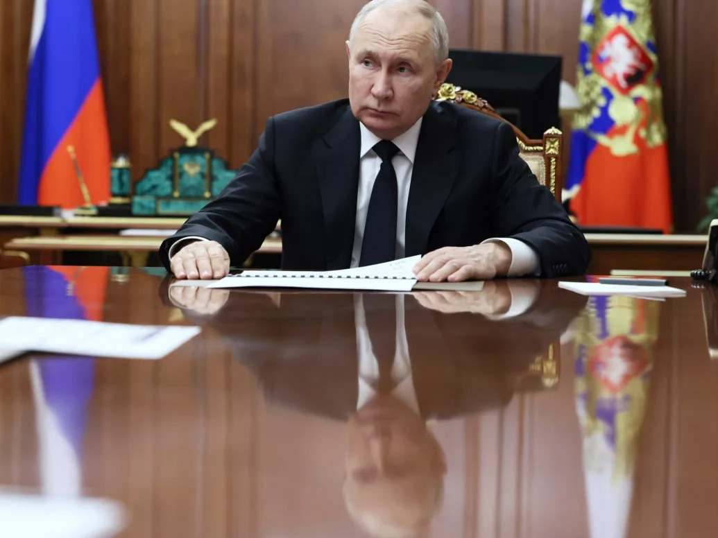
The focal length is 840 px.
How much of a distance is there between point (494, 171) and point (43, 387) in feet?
5.69

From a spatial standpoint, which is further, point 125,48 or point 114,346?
point 125,48

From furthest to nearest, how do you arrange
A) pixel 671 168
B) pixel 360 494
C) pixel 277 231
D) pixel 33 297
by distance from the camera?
pixel 671 168, pixel 277 231, pixel 33 297, pixel 360 494

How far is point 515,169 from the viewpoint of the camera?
7.37 feet

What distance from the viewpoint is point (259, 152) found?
2.29m

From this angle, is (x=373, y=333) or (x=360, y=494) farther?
(x=373, y=333)

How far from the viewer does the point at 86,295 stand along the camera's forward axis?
1.30 m

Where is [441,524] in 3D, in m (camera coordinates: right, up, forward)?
(0.04, -0.12, 0.38)

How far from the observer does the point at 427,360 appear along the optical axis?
778 millimetres

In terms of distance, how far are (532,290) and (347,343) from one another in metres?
0.71

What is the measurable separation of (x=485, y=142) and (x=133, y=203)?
2.50 metres

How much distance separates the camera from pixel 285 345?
2.81ft

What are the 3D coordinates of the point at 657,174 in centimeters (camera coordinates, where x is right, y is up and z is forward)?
(172, 55, 485)

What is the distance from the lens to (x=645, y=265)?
135 inches

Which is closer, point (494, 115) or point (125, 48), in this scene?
point (494, 115)

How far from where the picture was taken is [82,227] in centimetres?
401

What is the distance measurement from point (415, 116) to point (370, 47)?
0.22m

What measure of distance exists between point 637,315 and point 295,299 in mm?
489

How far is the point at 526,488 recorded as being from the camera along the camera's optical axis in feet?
1.40

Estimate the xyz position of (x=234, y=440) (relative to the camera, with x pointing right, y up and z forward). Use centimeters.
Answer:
(-7, -10, 50)

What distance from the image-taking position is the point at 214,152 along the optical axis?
4.53m

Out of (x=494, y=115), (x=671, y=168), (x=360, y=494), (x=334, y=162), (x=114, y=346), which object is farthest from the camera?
(x=671, y=168)

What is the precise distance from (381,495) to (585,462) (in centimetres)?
13
